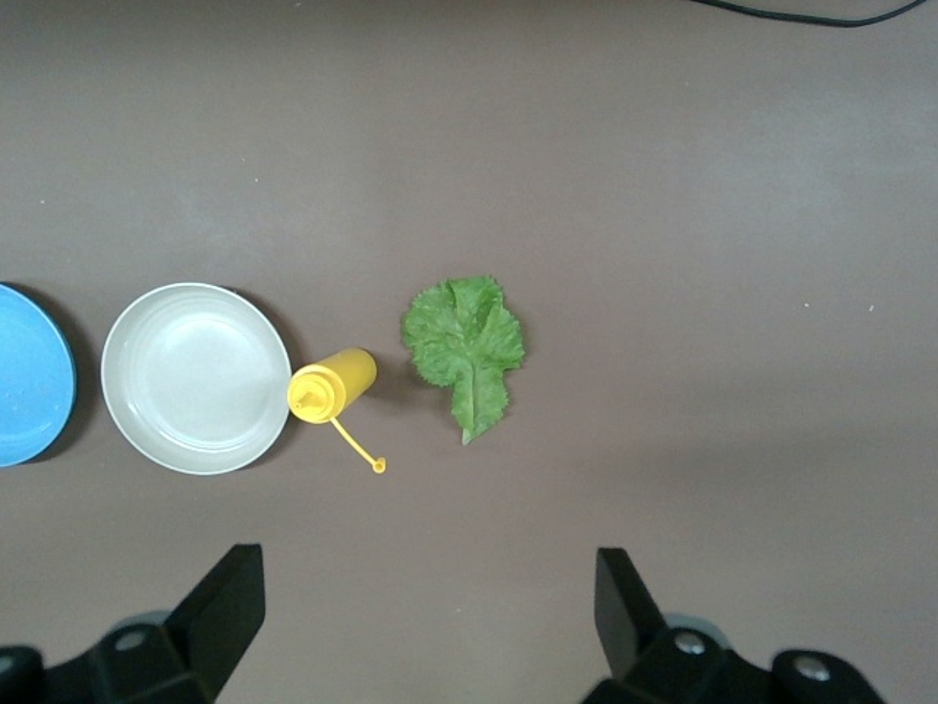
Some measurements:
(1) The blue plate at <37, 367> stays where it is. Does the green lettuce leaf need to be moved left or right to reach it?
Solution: Left
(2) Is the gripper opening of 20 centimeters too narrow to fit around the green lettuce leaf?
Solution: No
